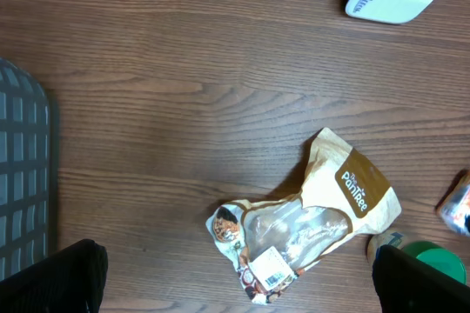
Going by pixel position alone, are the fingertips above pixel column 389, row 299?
yes
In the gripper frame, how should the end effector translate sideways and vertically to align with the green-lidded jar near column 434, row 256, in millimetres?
right by 207 and down by 151
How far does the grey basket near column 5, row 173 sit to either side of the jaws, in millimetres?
left by 196
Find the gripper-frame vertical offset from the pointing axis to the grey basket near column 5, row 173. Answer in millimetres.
down by 44
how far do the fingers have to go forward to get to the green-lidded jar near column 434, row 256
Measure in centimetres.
14.9
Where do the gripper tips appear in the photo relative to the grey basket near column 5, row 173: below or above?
below
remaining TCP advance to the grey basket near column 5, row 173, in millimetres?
135
